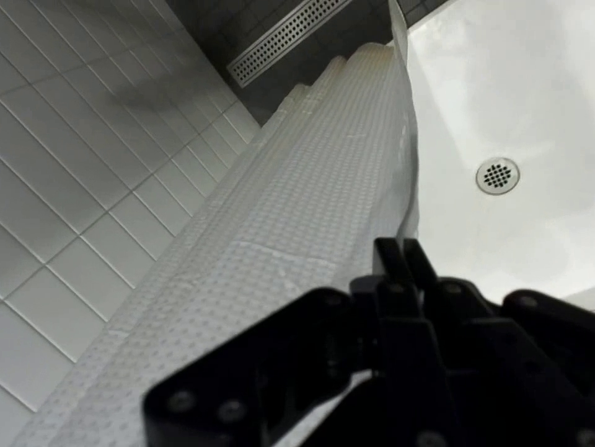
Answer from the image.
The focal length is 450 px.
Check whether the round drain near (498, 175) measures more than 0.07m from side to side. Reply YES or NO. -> YES
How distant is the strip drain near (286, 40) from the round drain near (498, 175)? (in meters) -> 0.69
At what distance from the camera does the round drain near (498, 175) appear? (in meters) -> 1.28
